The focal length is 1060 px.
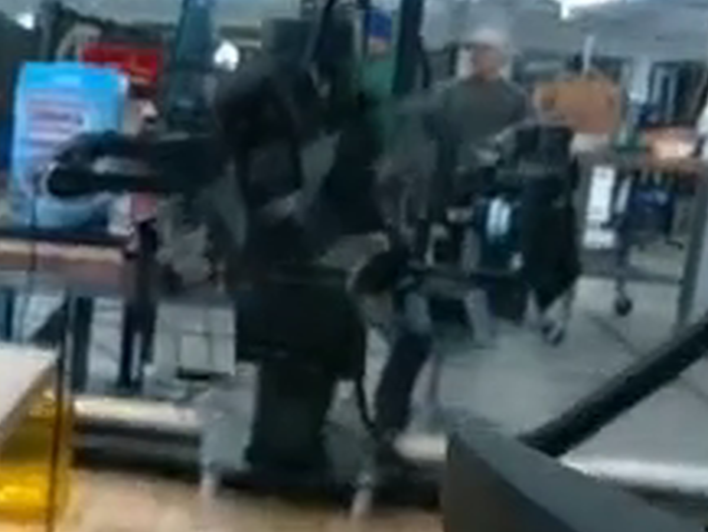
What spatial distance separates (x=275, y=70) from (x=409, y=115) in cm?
8.1

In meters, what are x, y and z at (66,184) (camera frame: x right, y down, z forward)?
(-0.508, -0.146, 1.826)

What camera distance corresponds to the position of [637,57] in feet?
18.022

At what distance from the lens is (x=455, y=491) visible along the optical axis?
10.7cm

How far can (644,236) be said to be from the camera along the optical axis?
18.676ft

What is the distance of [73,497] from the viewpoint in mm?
701

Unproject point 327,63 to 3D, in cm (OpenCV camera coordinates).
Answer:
(-1.8, -12.2, 65.6)

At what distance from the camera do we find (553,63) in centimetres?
547.3

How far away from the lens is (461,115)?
0.612 meters

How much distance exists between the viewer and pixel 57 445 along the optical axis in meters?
0.678

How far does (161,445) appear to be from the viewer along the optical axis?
2.583 ft

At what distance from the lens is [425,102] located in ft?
2.005

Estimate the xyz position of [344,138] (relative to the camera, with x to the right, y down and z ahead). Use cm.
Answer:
(-0.8, -7.3, 62.2)
